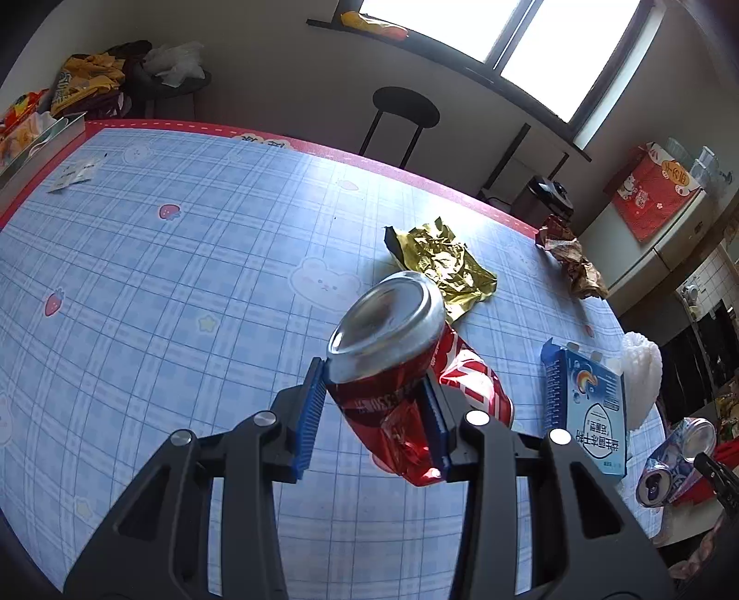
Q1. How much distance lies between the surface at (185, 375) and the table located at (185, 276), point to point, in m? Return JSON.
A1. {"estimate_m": 0.089}

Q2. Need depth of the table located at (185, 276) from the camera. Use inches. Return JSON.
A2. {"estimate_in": 8.2}

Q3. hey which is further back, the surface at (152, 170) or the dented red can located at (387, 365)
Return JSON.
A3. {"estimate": "surface at (152, 170)"}

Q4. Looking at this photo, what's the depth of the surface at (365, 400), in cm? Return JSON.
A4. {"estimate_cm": 9.5}

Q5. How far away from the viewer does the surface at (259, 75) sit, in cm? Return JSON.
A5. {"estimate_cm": 78.3}

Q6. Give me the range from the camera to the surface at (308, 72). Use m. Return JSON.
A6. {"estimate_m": 0.816}

